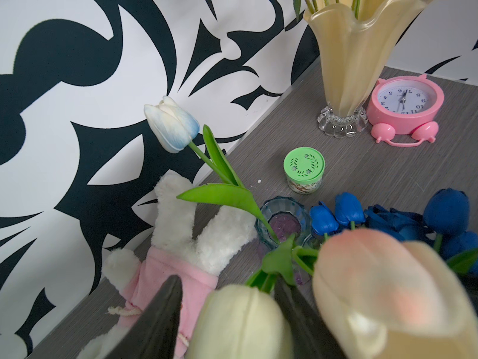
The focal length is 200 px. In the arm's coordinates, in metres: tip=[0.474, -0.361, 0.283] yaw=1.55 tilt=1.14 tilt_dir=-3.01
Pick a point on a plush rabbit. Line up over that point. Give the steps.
Plush rabbit: at (197, 259)
Going straight down, the gripper lands at: (282, 317)
Error right in the image: about -0.105 m
Error up in the image: about 0.068 m
Image right, in the arm's axes = (cos(yaw), sin(yaw)) = (cos(1.55), sin(1.55)) = (0.021, 1.000)
Image up, in the arm's axes = (-sin(yaw), cos(yaw)) = (-1.000, 0.021)
Move = error right * image right + error up * image up = -0.105 * (0.021, 1.000) + 0.068 * (-1.000, 0.021) = (-0.070, -0.104) m
Target = tip + move = (0.474, -0.361) + (-0.070, -0.104) = (0.404, -0.465) m
Length of the move = sqrt((-0.070)^2 + (-0.104)^2) = 0.125 m
Already lined up (within 0.02 m)? 0.125 >= 0.02, so no
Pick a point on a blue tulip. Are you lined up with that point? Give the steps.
Blue tulip: at (446, 212)
Going straight down, the gripper lands at: (282, 317)
Error right in the image: about 0.187 m
Error up in the image: about 0.073 m
Image right, in the arm's axes = (cos(yaw), sin(yaw)) = (cos(1.55), sin(1.55)) = (0.021, 1.000)
Image up, in the arm's axes = (-sin(yaw), cos(yaw)) = (-1.000, 0.021)
Move = error right * image right + error up * image up = 0.187 * (0.021, 1.000) + 0.073 * (-1.000, 0.021) = (-0.069, 0.189) m
Target = tip + move = (0.474, -0.361) + (-0.069, 0.189) = (0.405, -0.172) m
Length of the move = sqrt((-0.069)^2 + 0.189^2) = 0.201 m
Lined up (within 0.02 m)? 0.201 >= 0.02, so no
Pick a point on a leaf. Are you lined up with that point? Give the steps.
Leaf: at (215, 152)
Going straight down, the gripper lands at: (282, 317)
Error right in the image: about -0.027 m
Error up in the image: about 0.132 m
Image right, in the arm's axes = (cos(yaw), sin(yaw)) = (cos(1.55), sin(1.55)) = (0.021, 1.000)
Image up, in the arm's axes = (-sin(yaw), cos(yaw)) = (-1.000, 0.021)
Move = error right * image right + error up * image up = -0.027 * (0.021, 1.000) + 0.132 * (-1.000, 0.021) = (-0.133, -0.024) m
Target = tip + move = (0.474, -0.361) + (-0.133, -0.024) = (0.341, -0.385) m
Length of the move = sqrt((-0.133)^2 + (-0.024)^2) = 0.135 m
Lined up (within 0.02 m)? 0.135 >= 0.02, so no
